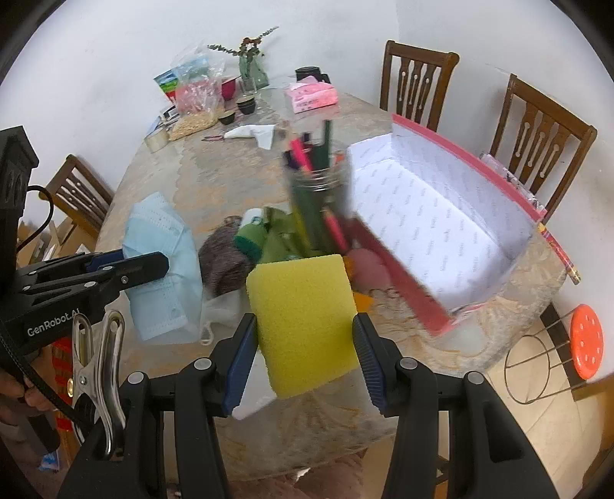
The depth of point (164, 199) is 6.6in.
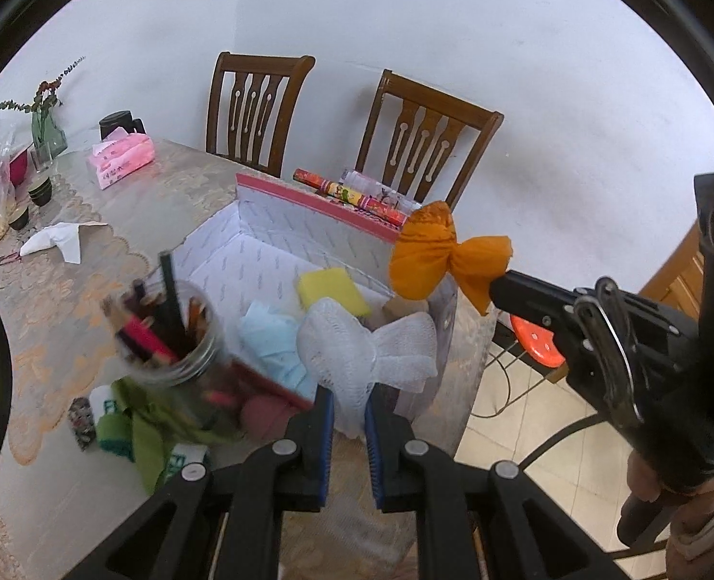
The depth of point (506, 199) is 36.5in.
